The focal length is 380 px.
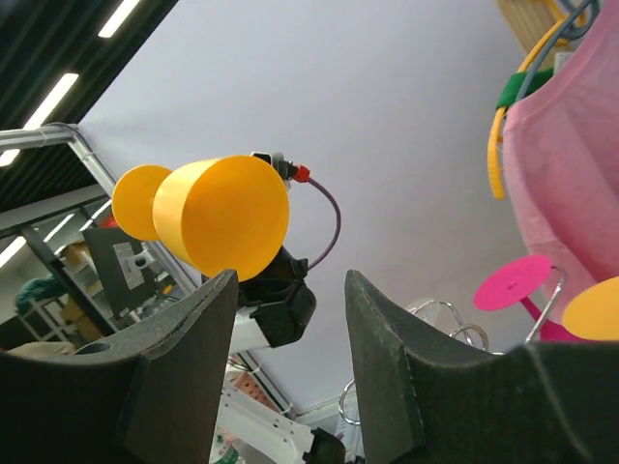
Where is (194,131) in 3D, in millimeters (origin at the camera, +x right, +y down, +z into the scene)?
(-241, -210, 808)

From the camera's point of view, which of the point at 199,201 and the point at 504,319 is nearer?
the point at 199,201

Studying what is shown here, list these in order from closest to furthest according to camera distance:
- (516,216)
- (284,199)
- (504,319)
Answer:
(284,199) < (516,216) < (504,319)

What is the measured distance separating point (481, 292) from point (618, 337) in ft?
0.49

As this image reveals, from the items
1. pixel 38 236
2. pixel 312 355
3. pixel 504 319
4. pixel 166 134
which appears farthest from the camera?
pixel 38 236

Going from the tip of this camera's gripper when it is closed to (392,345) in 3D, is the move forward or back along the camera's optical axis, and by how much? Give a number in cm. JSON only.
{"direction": "back", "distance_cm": 7.3}

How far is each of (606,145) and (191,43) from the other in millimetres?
710

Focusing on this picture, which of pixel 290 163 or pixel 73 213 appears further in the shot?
pixel 73 213

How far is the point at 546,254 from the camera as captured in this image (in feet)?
1.29

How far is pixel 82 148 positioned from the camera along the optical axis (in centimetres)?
87.8

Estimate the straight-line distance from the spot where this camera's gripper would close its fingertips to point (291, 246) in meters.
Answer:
0.69

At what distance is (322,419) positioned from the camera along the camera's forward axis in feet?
3.03

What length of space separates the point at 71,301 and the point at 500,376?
15.942ft

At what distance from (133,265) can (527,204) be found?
33.79 inches

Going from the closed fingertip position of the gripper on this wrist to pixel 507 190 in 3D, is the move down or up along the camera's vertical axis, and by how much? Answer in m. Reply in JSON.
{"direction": "up", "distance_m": 0.064}

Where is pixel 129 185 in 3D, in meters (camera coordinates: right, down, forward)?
(-0.164, -0.041, 0.345)

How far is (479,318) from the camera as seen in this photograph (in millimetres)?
782

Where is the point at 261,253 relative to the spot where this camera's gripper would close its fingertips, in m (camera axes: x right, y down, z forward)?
(-0.025, -0.003, 0.111)

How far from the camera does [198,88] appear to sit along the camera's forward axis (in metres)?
0.77

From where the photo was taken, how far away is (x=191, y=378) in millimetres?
91

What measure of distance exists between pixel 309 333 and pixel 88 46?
8.461ft

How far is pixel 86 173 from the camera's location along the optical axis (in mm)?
4170

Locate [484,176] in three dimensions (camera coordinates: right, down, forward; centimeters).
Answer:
(32.3, -9.7, 68.3)

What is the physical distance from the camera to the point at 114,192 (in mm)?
343

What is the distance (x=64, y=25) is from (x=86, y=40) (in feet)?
0.76

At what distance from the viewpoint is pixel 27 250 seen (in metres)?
4.02

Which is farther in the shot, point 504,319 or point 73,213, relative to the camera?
point 73,213
